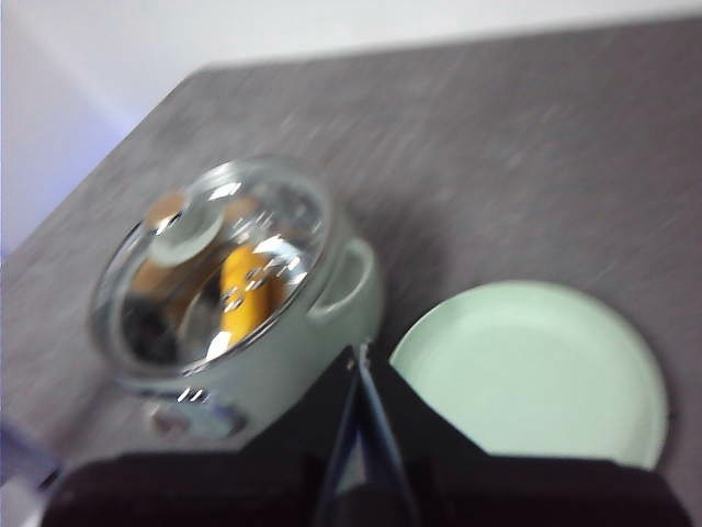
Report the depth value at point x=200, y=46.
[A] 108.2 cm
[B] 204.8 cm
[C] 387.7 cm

A

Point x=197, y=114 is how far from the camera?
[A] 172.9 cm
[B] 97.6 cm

B

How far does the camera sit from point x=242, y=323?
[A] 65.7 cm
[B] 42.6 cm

B

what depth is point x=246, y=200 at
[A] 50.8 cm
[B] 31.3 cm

A

